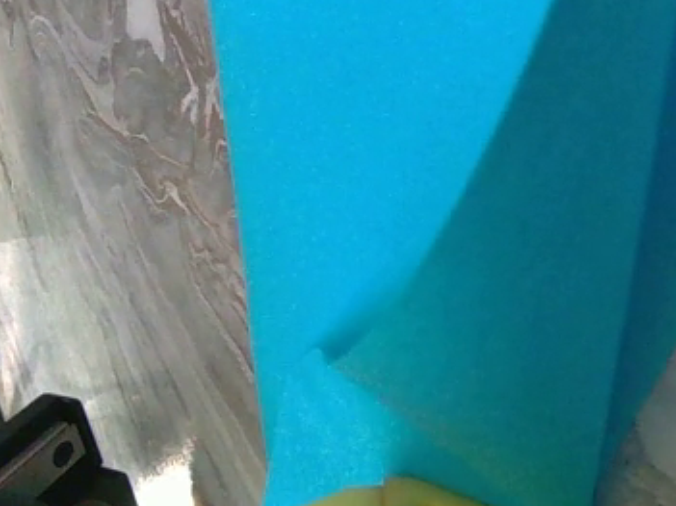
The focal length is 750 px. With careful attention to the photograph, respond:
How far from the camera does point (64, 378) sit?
0.290m

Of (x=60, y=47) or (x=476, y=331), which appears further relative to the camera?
(x=60, y=47)

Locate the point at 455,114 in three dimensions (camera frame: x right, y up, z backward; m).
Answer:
(0.012, 0.014, -0.078)

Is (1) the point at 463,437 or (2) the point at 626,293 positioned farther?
(1) the point at 463,437

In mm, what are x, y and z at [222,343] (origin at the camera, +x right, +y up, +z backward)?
(-22, -17, -147)

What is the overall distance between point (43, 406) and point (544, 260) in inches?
5.89

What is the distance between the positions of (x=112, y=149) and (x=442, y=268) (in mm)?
127

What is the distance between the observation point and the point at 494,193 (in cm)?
7.2

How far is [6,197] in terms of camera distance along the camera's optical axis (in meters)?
0.324

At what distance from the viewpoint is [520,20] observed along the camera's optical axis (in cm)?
6.8

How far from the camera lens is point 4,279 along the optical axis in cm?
37.0

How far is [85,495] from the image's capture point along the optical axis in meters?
0.191

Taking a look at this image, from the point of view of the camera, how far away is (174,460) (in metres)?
0.189

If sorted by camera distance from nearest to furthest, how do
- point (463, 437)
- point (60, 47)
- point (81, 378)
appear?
1. point (463, 437)
2. point (60, 47)
3. point (81, 378)

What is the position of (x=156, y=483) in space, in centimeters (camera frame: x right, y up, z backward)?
(-4.9, -6.2, -20.6)

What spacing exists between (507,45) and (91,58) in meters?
0.143

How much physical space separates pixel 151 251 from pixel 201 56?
5.7 centimetres

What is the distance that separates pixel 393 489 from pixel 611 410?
3.0cm

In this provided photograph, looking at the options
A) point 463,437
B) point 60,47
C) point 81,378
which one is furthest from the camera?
point 81,378

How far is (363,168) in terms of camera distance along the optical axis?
9.3 cm

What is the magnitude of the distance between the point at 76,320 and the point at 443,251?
20.0 centimetres

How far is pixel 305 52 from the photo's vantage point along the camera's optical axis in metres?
0.099
